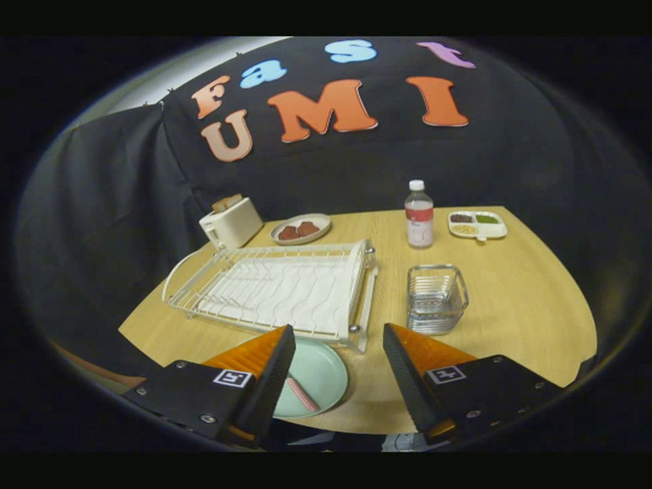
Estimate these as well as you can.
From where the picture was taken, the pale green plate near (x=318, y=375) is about 25.9 centimetres away.
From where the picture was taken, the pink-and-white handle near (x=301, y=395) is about 22.6 centimetres away.
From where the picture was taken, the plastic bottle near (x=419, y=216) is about 43.1 centimetres away.
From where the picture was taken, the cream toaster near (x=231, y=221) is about 63.6 centimetres away.
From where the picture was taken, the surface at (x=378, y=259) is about 49.3 centimetres away.
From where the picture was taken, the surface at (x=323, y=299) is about 40.5 centimetres away.
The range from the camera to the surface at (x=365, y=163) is 65.9 centimetres.
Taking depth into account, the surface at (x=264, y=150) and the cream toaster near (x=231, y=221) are 32.5 centimetres apart.
